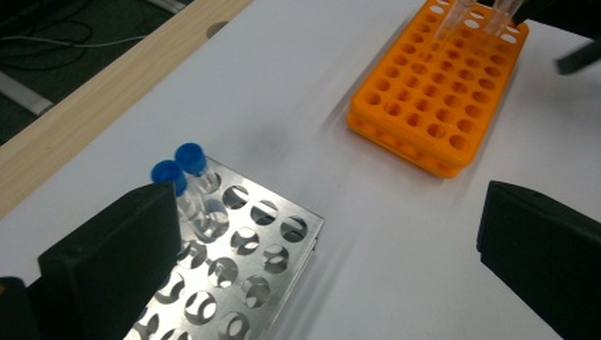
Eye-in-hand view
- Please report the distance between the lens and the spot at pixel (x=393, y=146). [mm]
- 312 mm from the camera.
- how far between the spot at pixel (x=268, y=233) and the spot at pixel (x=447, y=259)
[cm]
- That's roughly 17.4 cm.
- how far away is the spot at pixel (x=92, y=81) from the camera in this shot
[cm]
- Its depth is about 39.0 cm.
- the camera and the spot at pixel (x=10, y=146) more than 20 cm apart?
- Yes
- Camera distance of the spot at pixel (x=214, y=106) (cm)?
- 34.9 cm, roughly.
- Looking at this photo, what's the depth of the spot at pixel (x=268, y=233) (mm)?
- Depth: 205 mm.
